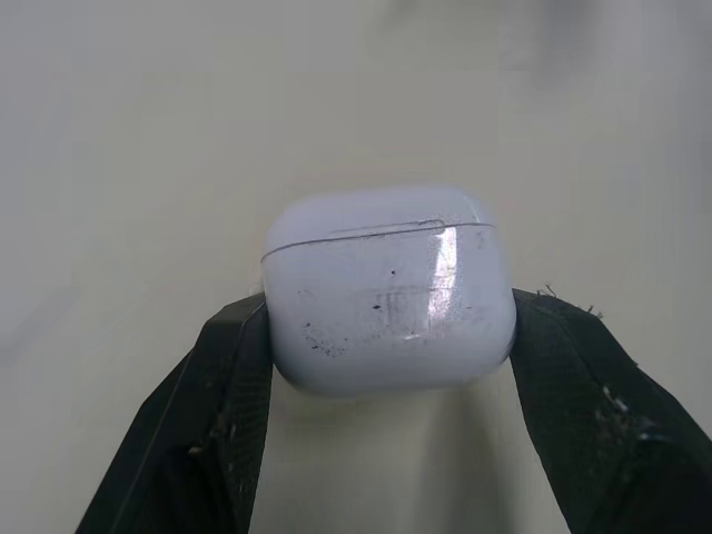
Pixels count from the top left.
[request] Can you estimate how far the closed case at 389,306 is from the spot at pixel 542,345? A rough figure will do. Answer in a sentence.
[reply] A straight line from the spot at pixel 542,345 to the closed case at 389,306 would be 1 in long.
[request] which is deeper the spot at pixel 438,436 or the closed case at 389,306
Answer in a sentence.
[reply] In this photo, of the spot at pixel 438,436 and the closed case at 389,306, the more distant one is the spot at pixel 438,436.
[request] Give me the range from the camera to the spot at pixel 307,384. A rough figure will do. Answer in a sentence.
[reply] In this image, the depth of the spot at pixel 307,384 is roughly 3 in.
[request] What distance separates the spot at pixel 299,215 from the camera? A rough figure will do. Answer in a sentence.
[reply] In this image, the depth of the spot at pixel 299,215 is roughly 4 in.
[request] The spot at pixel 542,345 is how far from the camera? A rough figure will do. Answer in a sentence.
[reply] The z-distance from the camera to the spot at pixel 542,345 is 3 in.
